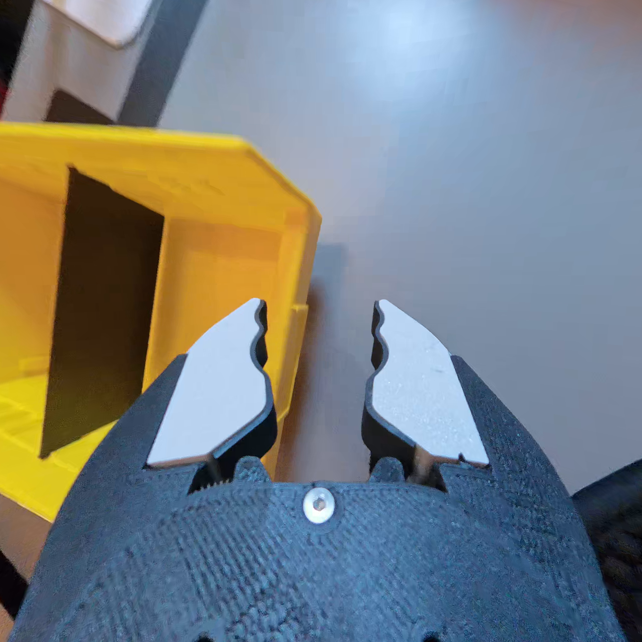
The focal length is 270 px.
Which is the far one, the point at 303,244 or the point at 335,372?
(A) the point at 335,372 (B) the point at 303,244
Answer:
A
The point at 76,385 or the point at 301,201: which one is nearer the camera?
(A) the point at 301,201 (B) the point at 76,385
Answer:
A
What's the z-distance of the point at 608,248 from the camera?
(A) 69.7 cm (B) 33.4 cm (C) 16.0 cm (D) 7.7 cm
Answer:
C
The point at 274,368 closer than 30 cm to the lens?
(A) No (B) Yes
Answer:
B
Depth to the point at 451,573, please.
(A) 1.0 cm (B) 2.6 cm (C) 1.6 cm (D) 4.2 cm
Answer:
D
